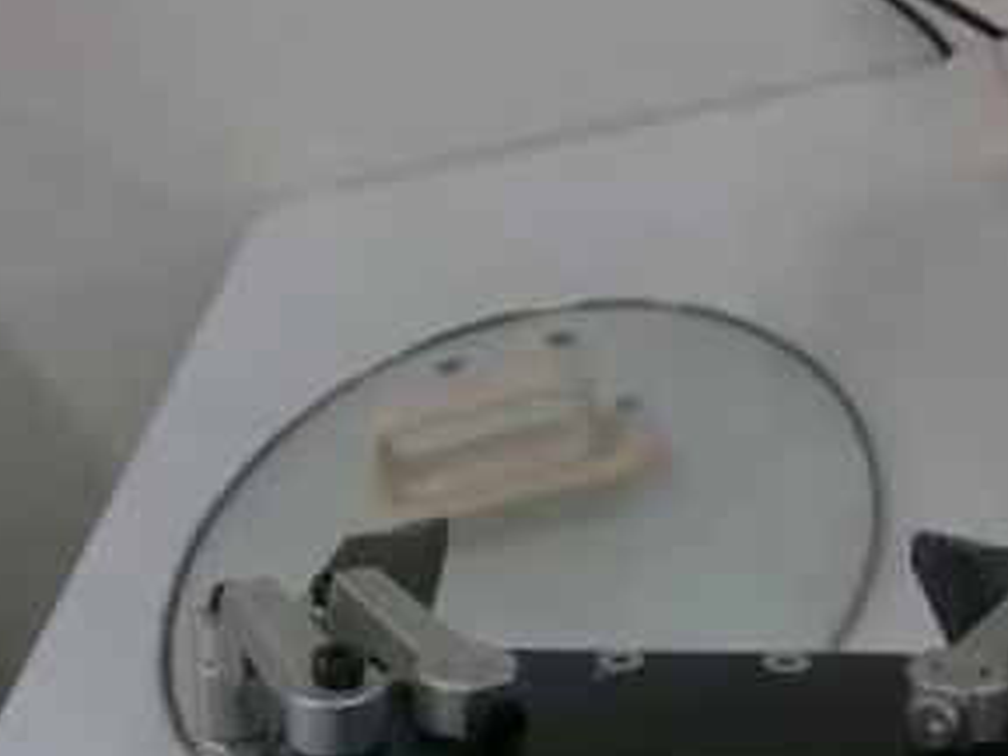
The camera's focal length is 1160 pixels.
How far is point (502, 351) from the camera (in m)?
0.542
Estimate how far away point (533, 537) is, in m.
0.440
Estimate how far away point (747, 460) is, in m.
0.453
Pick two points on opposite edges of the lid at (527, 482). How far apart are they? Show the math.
True size: about 28.1 cm
Endpoints: (222, 494), (876, 469)
Apparent size = sqrt((876 - 222)^2 + (494 - 469)^2) = 654 px
